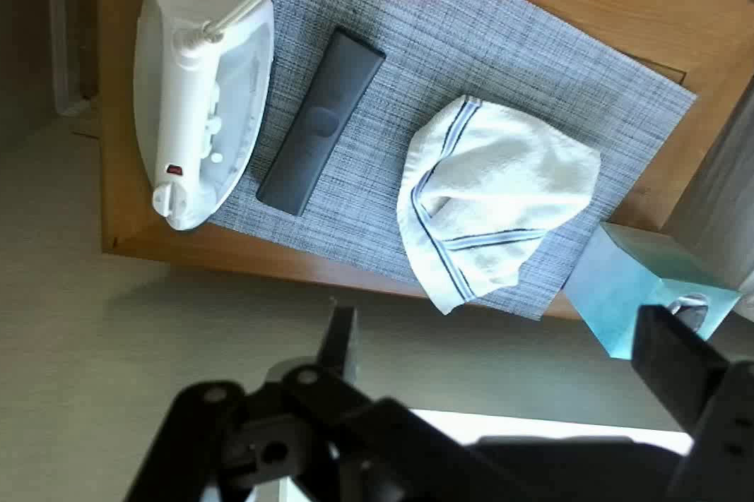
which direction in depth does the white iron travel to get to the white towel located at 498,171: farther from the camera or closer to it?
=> Farther.
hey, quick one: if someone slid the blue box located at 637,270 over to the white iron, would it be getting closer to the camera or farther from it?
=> Closer.
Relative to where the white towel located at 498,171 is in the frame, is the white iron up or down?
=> Up.
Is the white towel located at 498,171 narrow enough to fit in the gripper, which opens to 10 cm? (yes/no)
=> No.
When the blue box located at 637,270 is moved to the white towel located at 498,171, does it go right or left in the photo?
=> Left.
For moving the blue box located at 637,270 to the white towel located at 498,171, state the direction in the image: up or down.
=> Up.
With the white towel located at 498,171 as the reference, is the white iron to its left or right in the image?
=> Left.
